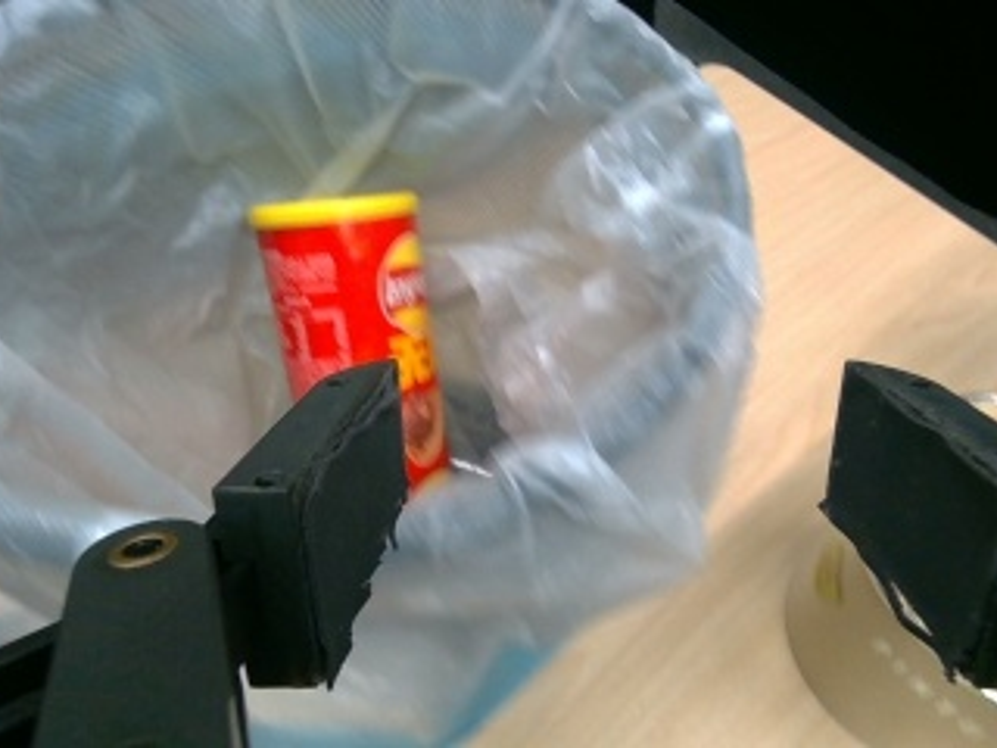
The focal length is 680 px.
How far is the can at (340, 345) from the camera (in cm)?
27.3
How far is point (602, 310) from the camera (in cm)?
24.6
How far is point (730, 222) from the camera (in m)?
0.192
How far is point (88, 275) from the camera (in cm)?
23.8
